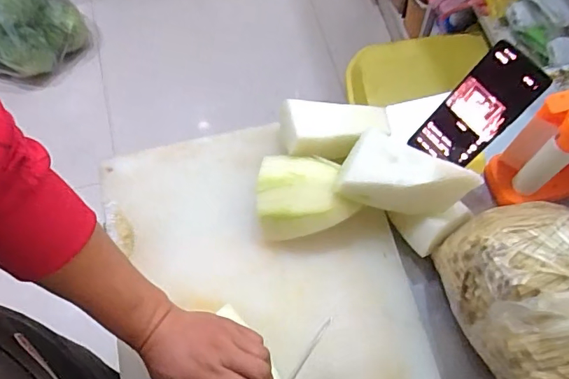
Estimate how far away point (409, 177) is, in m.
0.524
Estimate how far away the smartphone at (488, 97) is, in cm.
57.1
